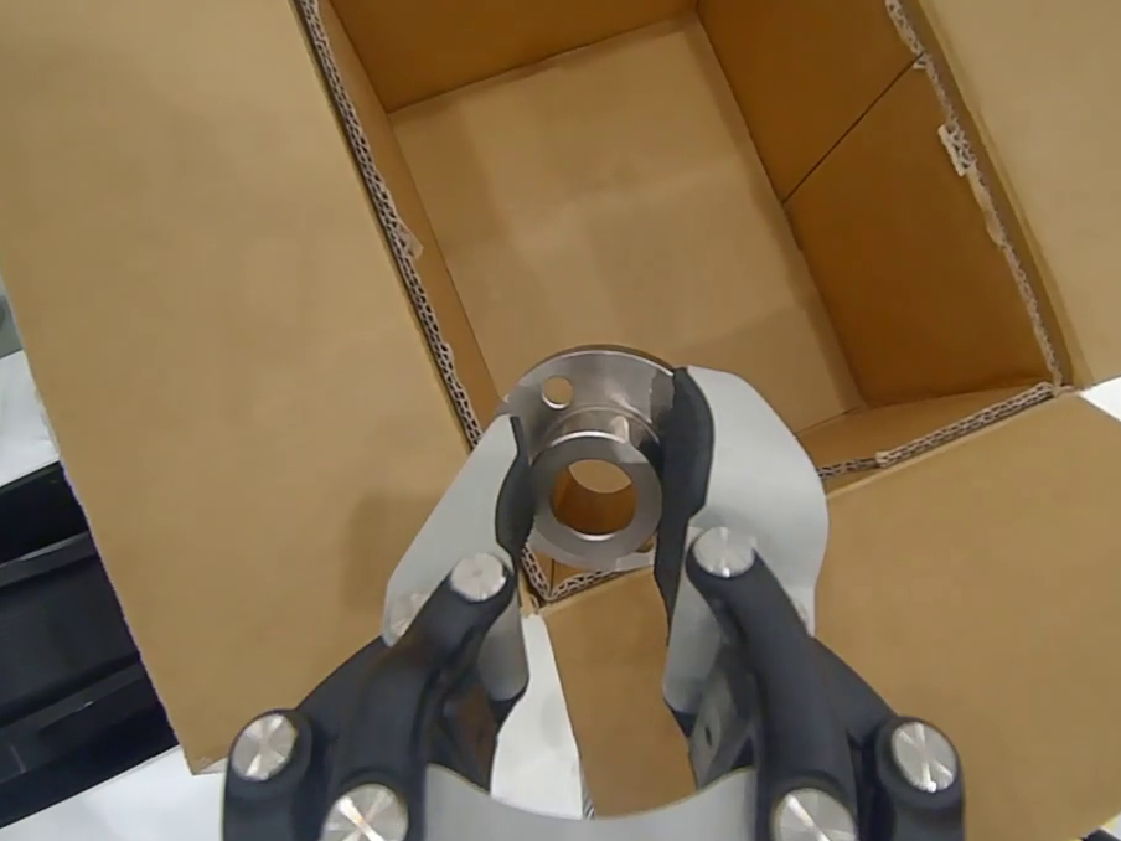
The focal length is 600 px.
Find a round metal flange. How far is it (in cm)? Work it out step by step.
Position in the image: (592, 404)
Opposite edges: (571, 565), (592, 349)
Size in pixels = sqrt((592 - 571)^2 + (565 - 349)^2) = 217 px
Real size ≈ 4.9 cm
Distance from the camera = focal length * real size / size in pixels = 600 * 4.9 / 217 = 13.5 cm
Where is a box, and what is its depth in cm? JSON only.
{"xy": [928, 118], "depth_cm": 24.7}
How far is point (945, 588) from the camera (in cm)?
17.4
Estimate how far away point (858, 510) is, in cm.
20.2
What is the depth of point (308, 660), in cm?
19.3
